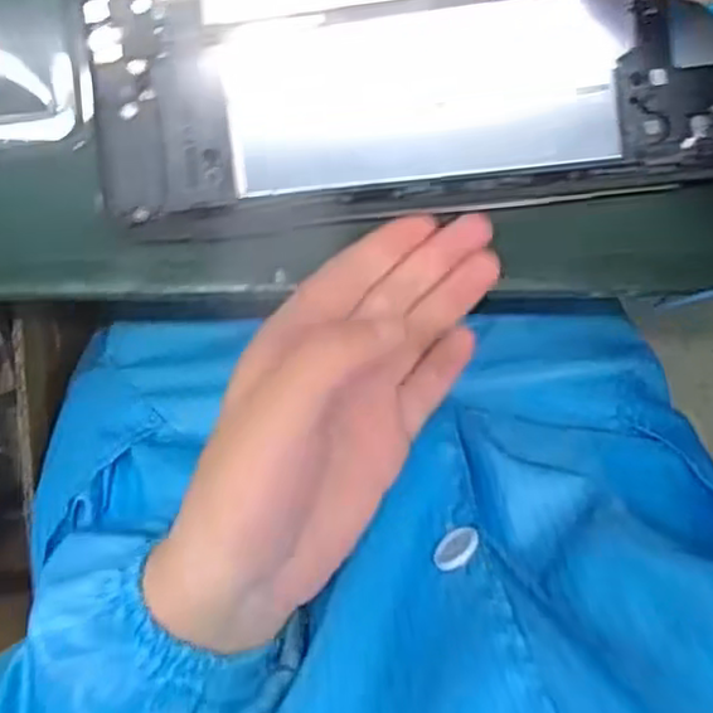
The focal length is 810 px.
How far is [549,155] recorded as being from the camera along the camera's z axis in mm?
283

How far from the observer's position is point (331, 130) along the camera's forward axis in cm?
27.3

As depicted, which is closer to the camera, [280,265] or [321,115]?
[321,115]

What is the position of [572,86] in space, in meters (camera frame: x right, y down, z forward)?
(0.072, -0.092, 0.276)

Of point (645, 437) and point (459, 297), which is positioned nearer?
point (459, 297)

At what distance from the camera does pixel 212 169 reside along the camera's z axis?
0.27 m

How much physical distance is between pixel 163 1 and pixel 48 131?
0.225 feet

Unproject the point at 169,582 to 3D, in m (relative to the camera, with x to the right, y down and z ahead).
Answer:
(-0.060, 0.069, 0.267)

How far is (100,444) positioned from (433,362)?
0.835ft

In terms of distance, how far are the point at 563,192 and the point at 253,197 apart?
0.351ft

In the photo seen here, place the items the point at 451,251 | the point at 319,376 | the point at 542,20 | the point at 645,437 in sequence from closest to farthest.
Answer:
1. the point at 319,376
2. the point at 542,20
3. the point at 451,251
4. the point at 645,437

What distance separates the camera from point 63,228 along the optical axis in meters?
0.29

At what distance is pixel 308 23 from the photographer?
0.854ft

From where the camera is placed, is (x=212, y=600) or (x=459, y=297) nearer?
(x=212, y=600)

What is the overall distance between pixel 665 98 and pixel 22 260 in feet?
0.78

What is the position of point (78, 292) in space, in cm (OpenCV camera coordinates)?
(-10.8, -2.4, 30.3)

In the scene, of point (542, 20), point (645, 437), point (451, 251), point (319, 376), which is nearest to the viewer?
point (319, 376)

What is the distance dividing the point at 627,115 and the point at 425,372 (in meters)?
0.11

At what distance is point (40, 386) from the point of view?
1.658ft

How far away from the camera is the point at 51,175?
287 mm

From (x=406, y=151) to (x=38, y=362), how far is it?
32.7 cm

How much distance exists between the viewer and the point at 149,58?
258 millimetres

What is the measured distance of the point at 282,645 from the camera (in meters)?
0.29
